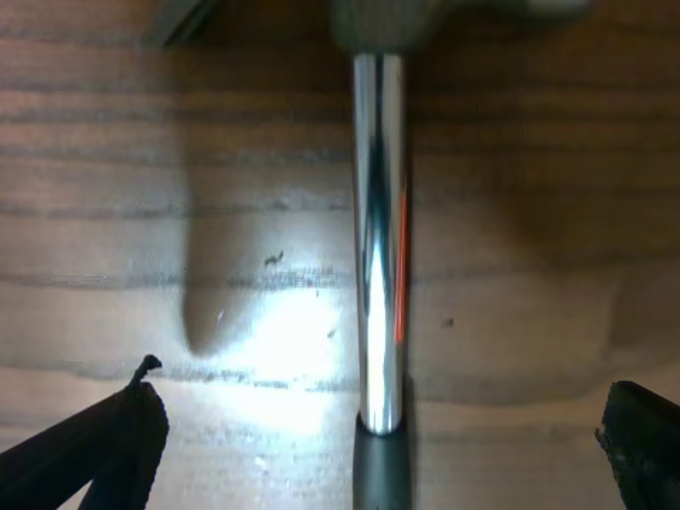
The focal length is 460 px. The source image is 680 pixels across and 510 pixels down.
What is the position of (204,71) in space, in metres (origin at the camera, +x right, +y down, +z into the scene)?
(-0.024, -0.033, 0.084)

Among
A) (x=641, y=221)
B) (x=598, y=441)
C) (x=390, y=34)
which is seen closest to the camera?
(x=390, y=34)

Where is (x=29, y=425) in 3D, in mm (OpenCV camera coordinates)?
(-80, 44, 126)

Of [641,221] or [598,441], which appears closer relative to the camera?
[641,221]

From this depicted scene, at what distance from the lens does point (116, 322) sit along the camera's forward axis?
110mm

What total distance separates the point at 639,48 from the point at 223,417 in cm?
12.2

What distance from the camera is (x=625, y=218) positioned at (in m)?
0.090

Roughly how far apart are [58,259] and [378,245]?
0.228 feet

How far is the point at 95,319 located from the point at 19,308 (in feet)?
0.055

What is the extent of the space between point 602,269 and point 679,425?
0.035 metres

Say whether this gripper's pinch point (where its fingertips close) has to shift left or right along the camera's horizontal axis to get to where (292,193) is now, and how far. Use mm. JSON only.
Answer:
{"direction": "left", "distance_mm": 17}

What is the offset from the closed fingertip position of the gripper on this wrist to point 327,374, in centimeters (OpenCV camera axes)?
(-1.1, -0.5, 1.8)

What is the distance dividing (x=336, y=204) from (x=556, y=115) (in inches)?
1.78

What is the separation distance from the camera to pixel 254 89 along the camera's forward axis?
0.279ft

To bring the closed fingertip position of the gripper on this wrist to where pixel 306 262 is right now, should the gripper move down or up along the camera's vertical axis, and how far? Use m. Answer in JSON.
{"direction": "up", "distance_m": 0.033}

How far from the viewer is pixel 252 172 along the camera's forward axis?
3.61 inches

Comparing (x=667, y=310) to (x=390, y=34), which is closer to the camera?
(x=390, y=34)

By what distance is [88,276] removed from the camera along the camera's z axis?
0.105 metres

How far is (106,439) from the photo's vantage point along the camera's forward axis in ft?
0.267

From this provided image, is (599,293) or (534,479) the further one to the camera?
(534,479)

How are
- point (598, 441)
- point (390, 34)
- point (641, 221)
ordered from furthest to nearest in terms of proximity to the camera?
point (598, 441) > point (641, 221) > point (390, 34)

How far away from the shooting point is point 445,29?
0.078m

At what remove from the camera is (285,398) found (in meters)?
0.116

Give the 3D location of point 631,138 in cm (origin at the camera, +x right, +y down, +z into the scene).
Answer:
(5.6, -2.2, 8.3)

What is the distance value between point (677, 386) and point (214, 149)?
0.399ft

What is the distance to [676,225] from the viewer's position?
9.0cm

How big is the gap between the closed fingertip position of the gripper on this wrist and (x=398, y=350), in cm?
1.5
